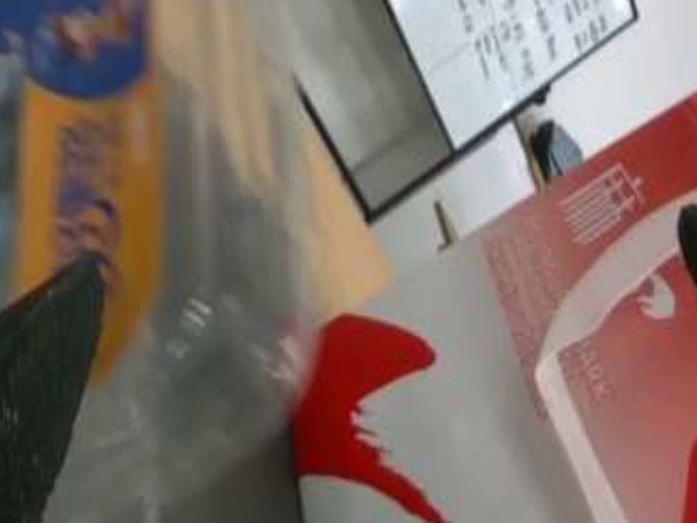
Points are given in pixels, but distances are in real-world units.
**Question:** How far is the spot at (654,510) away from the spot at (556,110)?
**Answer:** ~310 cm.

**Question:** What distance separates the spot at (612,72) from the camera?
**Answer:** ~312 cm.

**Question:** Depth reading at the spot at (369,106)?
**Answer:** ~342 cm.

